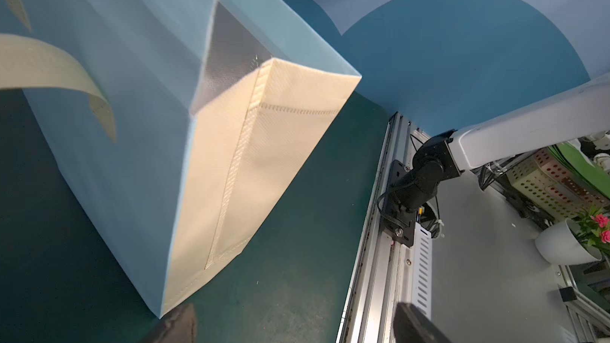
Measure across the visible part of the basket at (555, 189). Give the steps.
True size ≈ 11.8 cm
Edge pixels: (542, 208), (571, 172)
Size in the image = √((571 − 542)² + (208 − 172)²) = 46 px
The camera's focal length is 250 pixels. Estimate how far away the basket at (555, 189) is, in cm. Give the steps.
Depth = focal length × true size / size in the image = 250 × 11.8 / 46 = 64.1 cm
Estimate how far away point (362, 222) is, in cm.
43.8
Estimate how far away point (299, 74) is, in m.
0.108
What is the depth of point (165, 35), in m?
0.083
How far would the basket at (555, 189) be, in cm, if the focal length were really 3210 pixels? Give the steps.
Depth = focal length × true size / size in the image = 3210 × 11.8 / 46 = 823.4 cm
